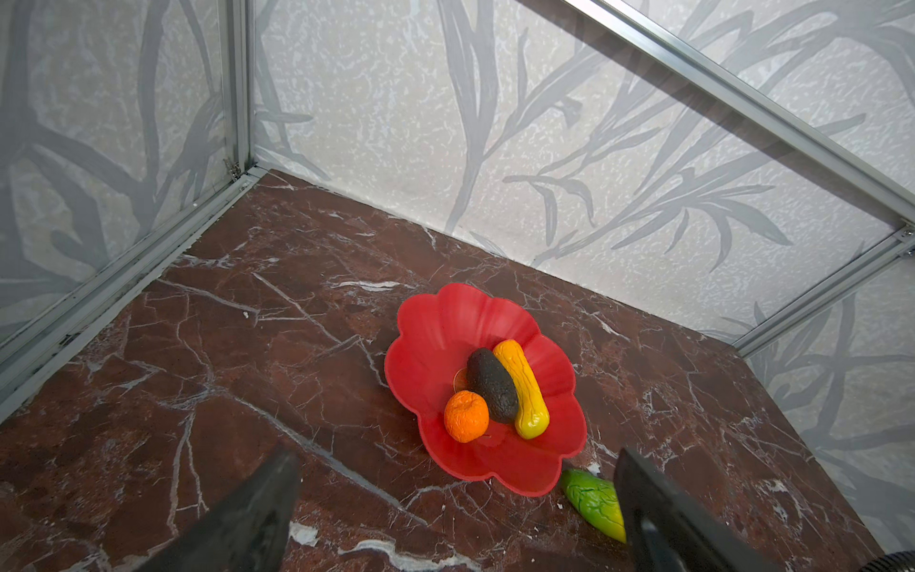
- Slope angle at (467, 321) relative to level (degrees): 42°
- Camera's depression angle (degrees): 38°
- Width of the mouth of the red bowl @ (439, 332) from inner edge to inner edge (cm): 23 centimetres
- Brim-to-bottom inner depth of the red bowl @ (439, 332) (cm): 5 centimetres
